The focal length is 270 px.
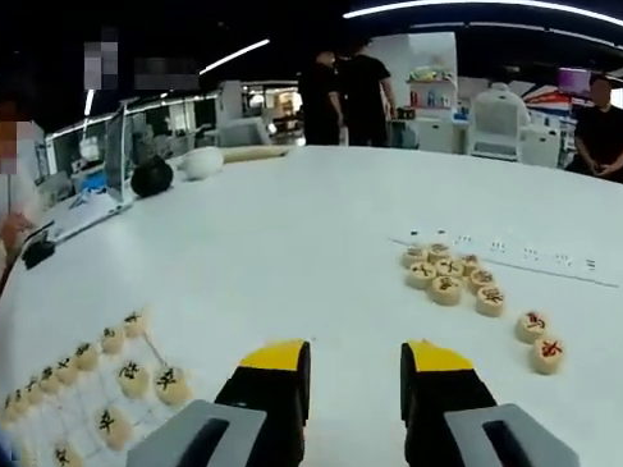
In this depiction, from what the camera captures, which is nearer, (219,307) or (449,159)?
(219,307)

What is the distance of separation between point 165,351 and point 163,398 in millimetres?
50

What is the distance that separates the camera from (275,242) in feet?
1.114

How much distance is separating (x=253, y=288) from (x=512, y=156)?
2361 mm

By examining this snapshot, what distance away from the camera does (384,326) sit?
0.191 meters

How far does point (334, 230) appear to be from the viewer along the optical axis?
0.351m

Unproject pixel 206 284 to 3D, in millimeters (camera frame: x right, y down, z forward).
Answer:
(-112, 54, 269)

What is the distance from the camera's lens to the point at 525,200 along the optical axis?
36.5 cm

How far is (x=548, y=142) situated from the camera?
5.771ft

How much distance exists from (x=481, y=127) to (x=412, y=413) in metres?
2.488

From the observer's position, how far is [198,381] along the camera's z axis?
0.522 ft

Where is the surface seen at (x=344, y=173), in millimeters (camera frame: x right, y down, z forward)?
(76, -140, 617)

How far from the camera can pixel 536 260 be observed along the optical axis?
218 mm

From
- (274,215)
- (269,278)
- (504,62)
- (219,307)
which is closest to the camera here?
(219,307)

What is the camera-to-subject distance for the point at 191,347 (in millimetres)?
190

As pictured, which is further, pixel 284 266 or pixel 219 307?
pixel 284 266

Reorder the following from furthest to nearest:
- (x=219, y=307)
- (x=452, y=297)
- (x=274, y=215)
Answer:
1. (x=274, y=215)
2. (x=219, y=307)
3. (x=452, y=297)

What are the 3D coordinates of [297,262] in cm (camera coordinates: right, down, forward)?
(-1.5, 3.1, 29.0)

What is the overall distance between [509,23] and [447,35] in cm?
165.3

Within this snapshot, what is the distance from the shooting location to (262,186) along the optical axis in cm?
59.4

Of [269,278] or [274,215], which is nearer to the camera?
[269,278]

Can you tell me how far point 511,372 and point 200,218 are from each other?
18.83 inches

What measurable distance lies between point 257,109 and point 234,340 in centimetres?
532.2
